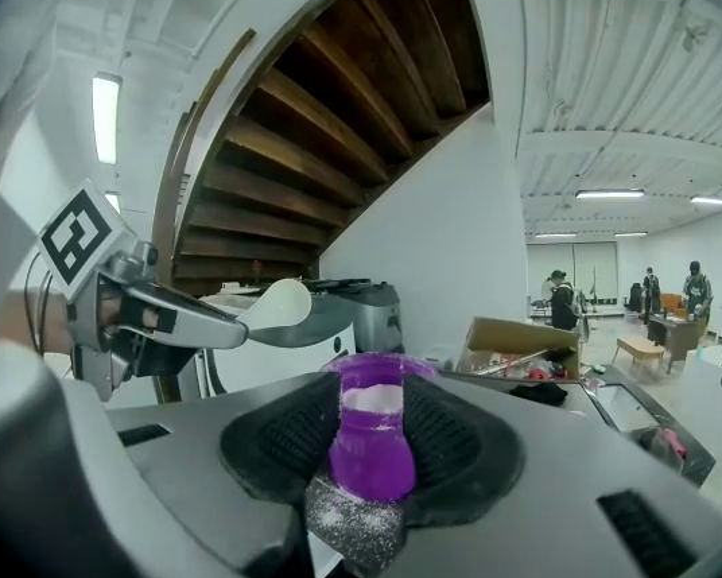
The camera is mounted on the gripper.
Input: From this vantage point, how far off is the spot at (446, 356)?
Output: 44.0 in
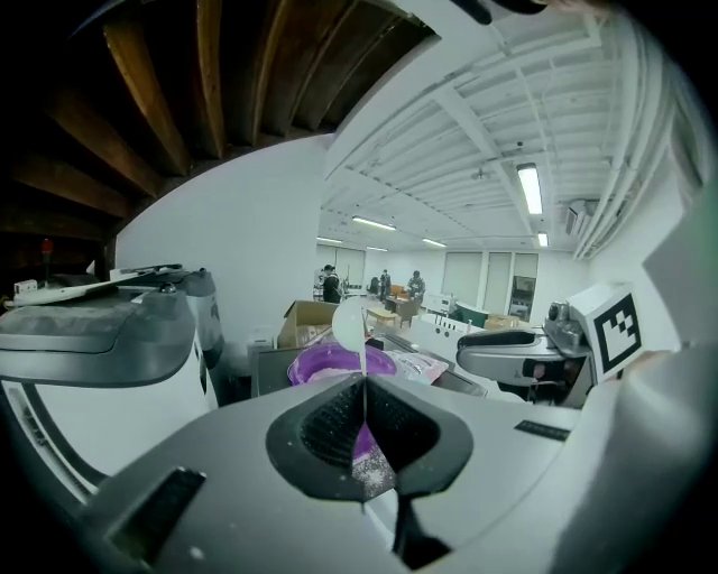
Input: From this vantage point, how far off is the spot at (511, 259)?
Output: 164.2 in
